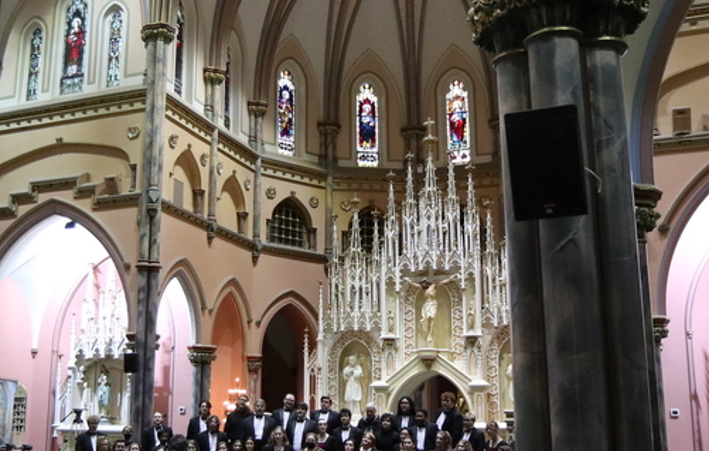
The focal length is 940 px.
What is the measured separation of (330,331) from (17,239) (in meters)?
7.28

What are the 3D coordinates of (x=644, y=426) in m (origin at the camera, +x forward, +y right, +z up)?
(5.05, 1.48, -1.04)

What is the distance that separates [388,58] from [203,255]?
882cm

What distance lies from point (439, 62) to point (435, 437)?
587 inches

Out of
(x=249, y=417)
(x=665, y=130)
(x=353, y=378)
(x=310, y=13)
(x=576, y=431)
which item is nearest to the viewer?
(x=576, y=431)

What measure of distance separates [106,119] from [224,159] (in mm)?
3266

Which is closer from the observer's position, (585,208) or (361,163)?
(585,208)

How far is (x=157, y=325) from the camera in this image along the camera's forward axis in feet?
62.9

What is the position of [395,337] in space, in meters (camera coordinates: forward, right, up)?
(21.14, 0.87, -2.50)

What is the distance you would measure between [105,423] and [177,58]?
8194mm

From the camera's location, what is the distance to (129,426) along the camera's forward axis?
17.3 meters

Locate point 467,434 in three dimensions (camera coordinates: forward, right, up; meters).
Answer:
(14.32, 1.66, -3.14)

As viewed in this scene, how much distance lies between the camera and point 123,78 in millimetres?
19844

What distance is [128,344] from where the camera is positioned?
1813cm

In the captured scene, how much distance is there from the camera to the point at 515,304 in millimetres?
5455

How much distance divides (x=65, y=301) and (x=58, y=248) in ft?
4.36

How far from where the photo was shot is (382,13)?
25.9 m

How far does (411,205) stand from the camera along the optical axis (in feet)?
72.5

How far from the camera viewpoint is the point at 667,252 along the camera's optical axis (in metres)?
17.1

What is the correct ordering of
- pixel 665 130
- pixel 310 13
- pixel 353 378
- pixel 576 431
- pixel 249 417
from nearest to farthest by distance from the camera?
pixel 576 431, pixel 249 417, pixel 665 130, pixel 353 378, pixel 310 13

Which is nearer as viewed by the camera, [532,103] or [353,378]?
[532,103]

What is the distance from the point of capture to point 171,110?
64.6ft

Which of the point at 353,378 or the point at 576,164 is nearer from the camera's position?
the point at 576,164
